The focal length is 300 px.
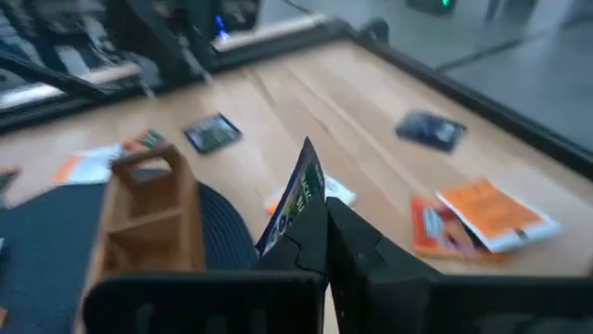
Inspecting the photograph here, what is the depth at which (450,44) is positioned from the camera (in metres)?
2.507

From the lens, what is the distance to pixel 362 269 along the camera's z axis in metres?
0.063

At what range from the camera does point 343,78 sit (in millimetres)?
524

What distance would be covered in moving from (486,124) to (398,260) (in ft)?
1.351

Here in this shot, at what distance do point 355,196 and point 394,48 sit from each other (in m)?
0.357

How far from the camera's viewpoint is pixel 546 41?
2.419 meters

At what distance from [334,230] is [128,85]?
22.46 inches

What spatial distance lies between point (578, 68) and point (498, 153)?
2540 millimetres

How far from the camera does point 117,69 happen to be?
60.7cm

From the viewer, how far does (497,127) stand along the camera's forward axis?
38.9 centimetres

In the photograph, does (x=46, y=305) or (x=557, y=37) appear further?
(x=557, y=37)

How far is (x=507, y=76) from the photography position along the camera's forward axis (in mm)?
2107

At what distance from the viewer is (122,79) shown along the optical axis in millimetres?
562

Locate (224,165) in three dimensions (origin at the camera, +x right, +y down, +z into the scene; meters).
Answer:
(-0.092, 0.001, 0.388)

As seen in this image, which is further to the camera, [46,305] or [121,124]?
[121,124]

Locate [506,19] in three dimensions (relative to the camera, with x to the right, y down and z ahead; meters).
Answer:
(1.948, -1.338, 2.763)

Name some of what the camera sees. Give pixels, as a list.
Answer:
- dark tea sachet [295,196]

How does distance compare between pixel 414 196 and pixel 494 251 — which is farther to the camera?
pixel 414 196
